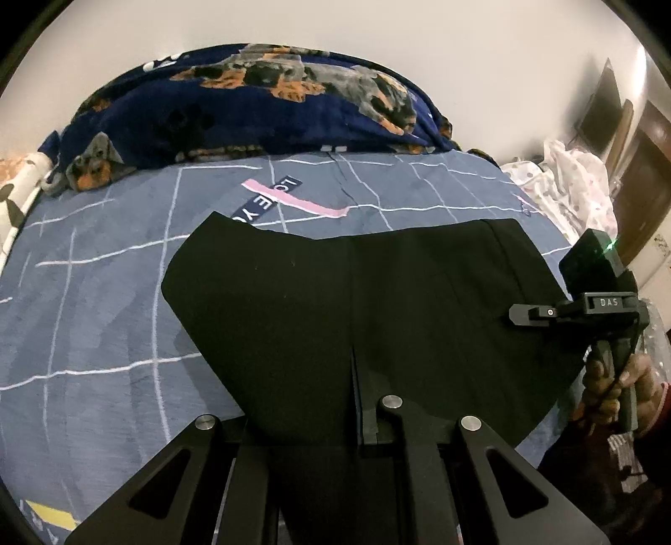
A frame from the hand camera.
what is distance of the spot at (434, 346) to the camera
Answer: 16 cm
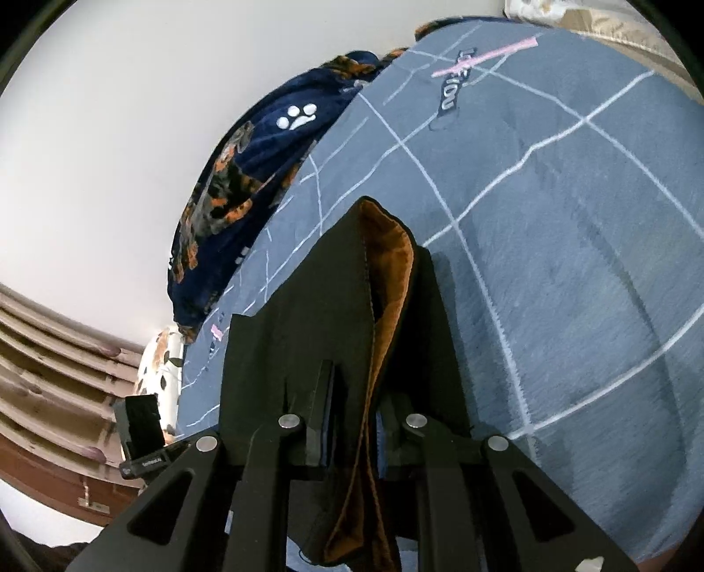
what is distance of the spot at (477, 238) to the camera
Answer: 14 cm
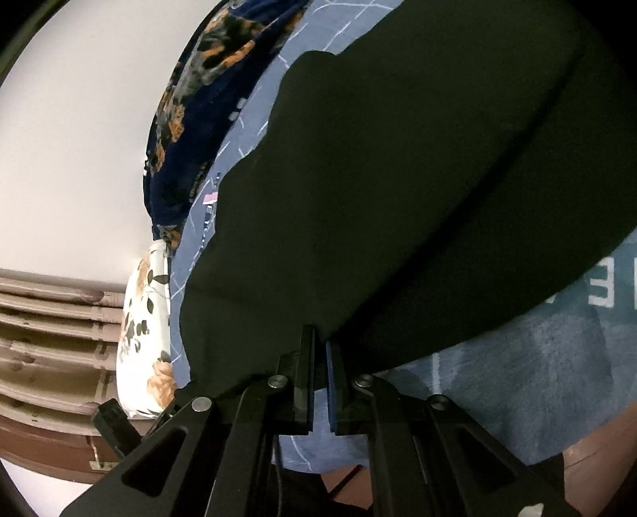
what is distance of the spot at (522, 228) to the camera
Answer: 6 cm
